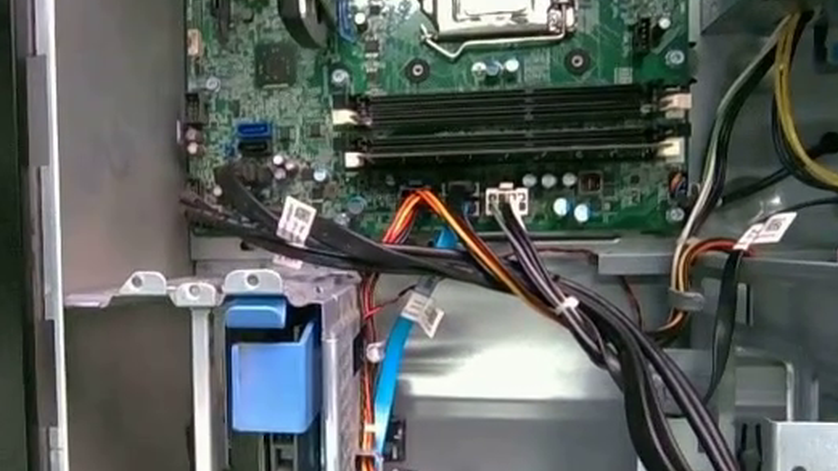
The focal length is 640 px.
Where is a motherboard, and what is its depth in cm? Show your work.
Location: (465, 34)
Edge pixels: (187, 53), (690, 53)
Span in pixels = 690 - 187 = 503 px
True span ~ 24.4 cm
Depth = focal length * true span / span in pixels = 640 * 24.4 / 503 = 31.0 cm
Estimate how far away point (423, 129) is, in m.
0.31
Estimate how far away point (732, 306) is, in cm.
23.3
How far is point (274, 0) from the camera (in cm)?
32.5
